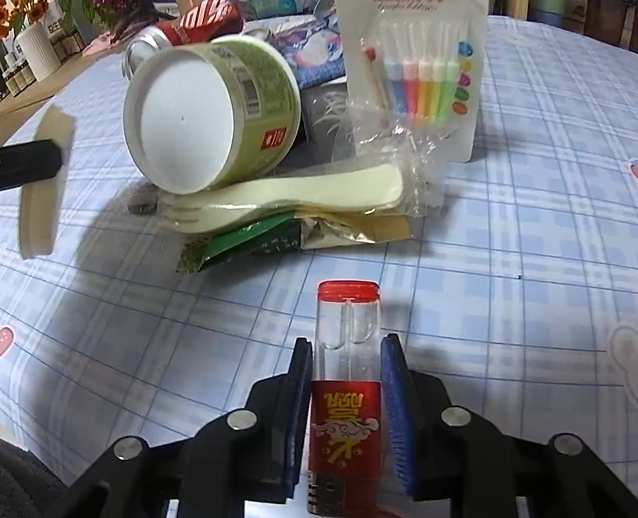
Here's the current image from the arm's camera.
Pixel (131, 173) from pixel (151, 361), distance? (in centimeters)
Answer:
~17.2 cm
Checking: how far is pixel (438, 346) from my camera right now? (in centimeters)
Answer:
It's roughly 14.6 cm from the lens.
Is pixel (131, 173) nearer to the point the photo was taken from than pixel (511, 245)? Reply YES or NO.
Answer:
NO.
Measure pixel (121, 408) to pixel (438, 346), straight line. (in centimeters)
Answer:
Approximately 14.8 cm.
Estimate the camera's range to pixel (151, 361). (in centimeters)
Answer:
It's about 16.3 cm away.
